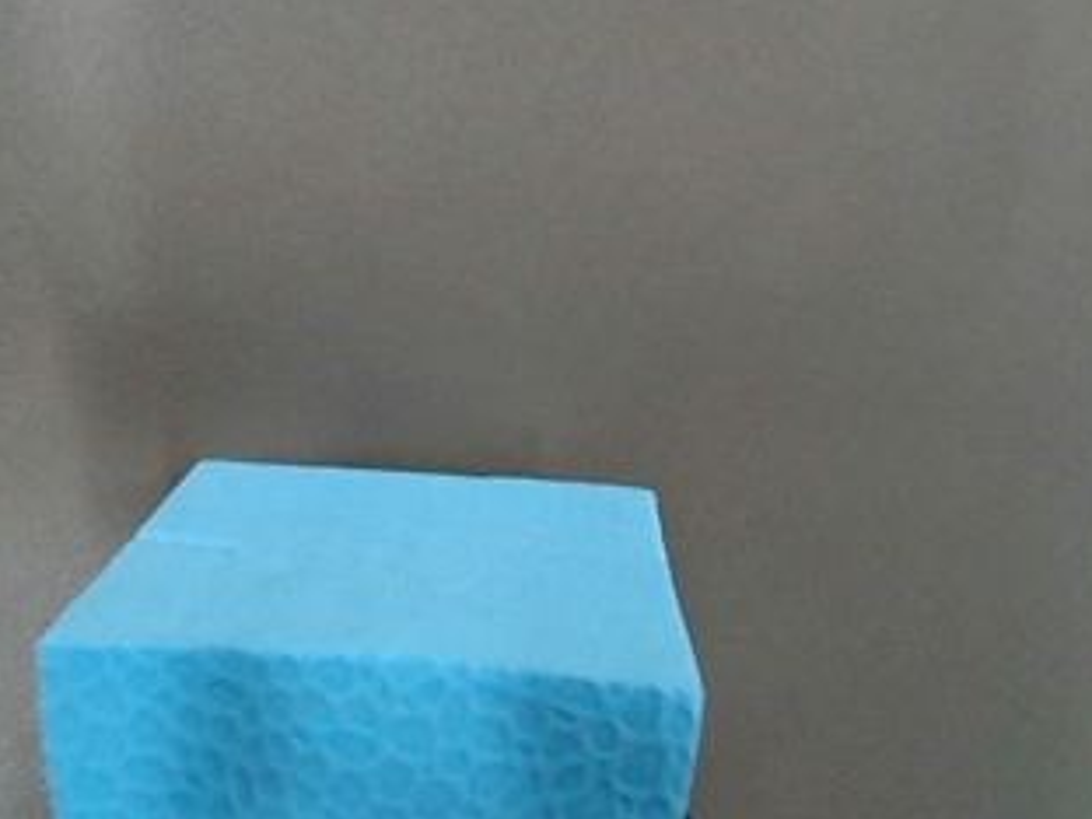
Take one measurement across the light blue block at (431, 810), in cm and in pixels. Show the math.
Actual span: about 5.7 cm
Opposite edges: (57, 810), (684, 810)
Span in the image = 684 - 57 = 627 px
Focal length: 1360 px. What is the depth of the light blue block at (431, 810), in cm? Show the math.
Distance from the camera = focal length * actual span / span in the image = 1360 * 5.7 / 627 = 12.4 cm
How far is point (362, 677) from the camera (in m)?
0.121
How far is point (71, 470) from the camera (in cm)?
17.7
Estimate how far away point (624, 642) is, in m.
0.128
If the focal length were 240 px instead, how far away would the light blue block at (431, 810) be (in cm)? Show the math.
Distance from the camera = focal length * actual span / span in the image = 240 * 5.7 / 627 = 2.2 cm
